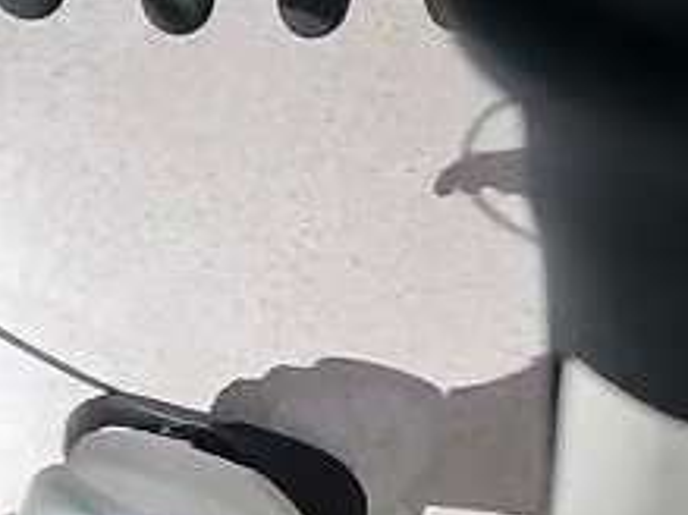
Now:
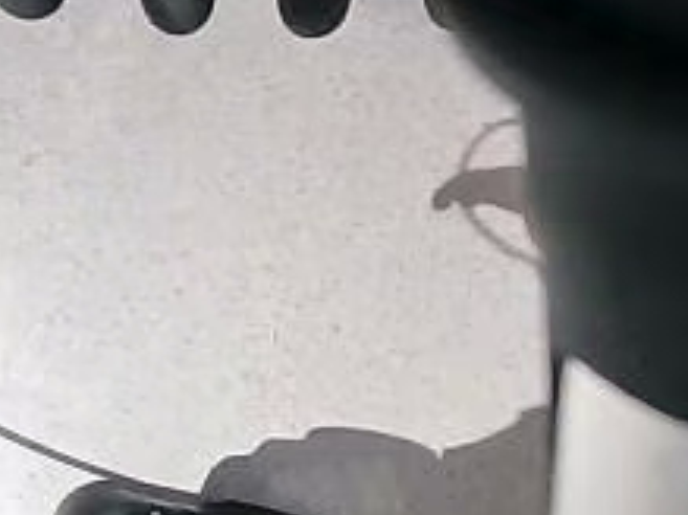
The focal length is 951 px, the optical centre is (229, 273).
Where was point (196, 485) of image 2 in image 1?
[206, 404]
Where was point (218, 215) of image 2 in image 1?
[246, 138]
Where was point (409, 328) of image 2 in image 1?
[431, 265]
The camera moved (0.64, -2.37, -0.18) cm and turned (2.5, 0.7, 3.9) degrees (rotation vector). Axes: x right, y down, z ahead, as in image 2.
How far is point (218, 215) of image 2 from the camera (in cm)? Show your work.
Same point in image 1: (246, 138)
Lens distortion: small
Without the rotation = (246, 138) rotated by (-2.5, -0.7, -3.9) degrees = (227, 180)
Shift in y = 180 − 215 = -35 px
Pixels from centre = 180 − 273 = -93 px
Depth = (focal length × move down − pixels from centre × move ahead) / shift = (951 × (-2.37) − (-93) × (-0.18)) / (-35) = (-2253.87 − 16.74) / (-35) = -2270.61 / (-35) = 64.9 cm
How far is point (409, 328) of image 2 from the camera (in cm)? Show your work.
Same point in image 1: (431, 265)
Lens distortion: small
Without the rotation = (431, 265) rotated by (-2.5, -0.7, -3.9) degrees = (419, 293)
Shift in y = 293 − 328 = -35 px
Pixels from centre = 293 − 273 = 20 px
Depth = (focal length × move down − pixels from centre × move ahead) / shift = (951 × (-2.37) − 20 × (-0.18)) / (-35) = (-2253.87 − (-3.6)) / (-35) = -2250.27 / (-35) = 64.3 cm
